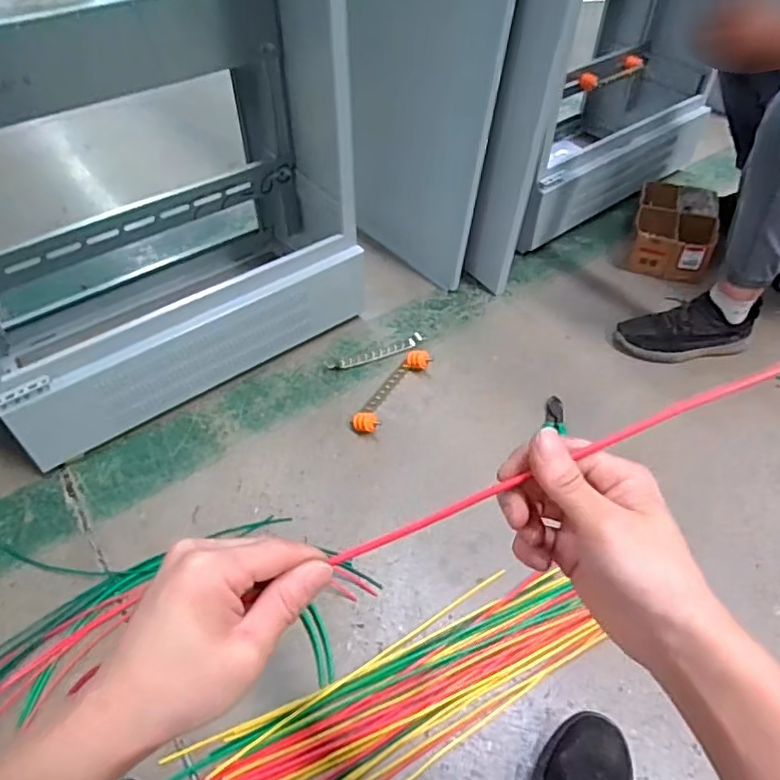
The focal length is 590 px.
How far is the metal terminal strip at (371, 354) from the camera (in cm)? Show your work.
Edge pixels: (330, 370), (423, 337)
Real size ≈ 21.0 cm
Apparent size = √((423 - 330)² + (370 - 337)²) = 99 px
Distance = focal length · real size / apparent size = 590 · 21.0 / 99 = 125.2 cm
